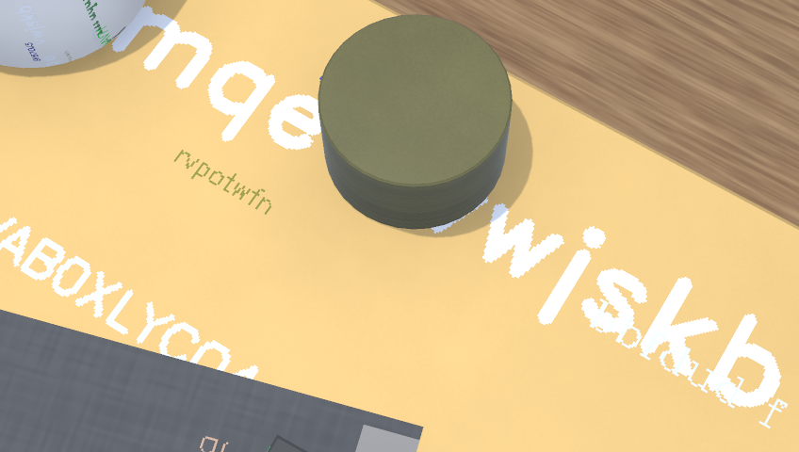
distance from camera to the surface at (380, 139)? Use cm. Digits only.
40.7
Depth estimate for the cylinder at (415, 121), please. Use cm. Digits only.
40.9
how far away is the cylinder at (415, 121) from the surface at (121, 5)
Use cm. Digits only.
10.7
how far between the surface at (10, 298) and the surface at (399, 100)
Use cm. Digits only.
13.3
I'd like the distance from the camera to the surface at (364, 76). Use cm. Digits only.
41.5
